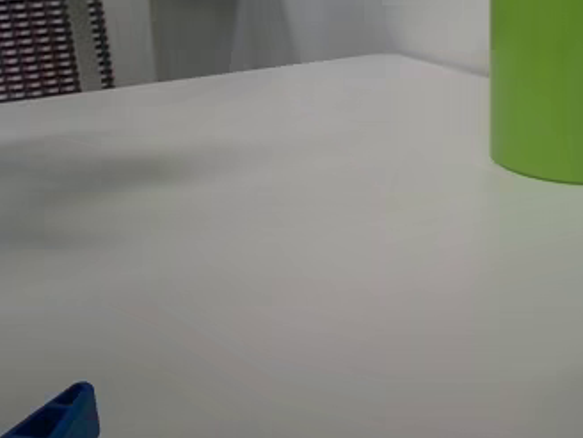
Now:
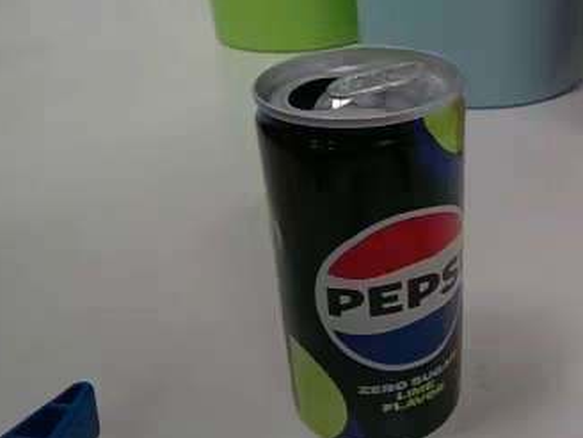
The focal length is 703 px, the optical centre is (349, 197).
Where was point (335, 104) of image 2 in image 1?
out of view
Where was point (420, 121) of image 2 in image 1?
out of view
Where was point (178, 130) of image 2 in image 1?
[470, 266]
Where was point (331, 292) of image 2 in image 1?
out of view
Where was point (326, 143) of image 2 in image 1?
out of view
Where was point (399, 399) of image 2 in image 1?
out of view
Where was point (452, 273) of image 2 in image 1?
out of view
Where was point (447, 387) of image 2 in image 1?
out of view
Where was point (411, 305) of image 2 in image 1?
out of view
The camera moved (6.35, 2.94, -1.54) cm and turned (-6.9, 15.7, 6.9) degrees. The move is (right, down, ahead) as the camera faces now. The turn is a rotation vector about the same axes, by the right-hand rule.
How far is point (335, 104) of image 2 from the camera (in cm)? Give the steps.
Match in image 1: out of view, so can't triangulate
Estimated depth ≈ 16.9 cm
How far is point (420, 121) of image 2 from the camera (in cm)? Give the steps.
Match in image 1: out of view, so can't triangulate
Estimated depth ≈ 15.4 cm
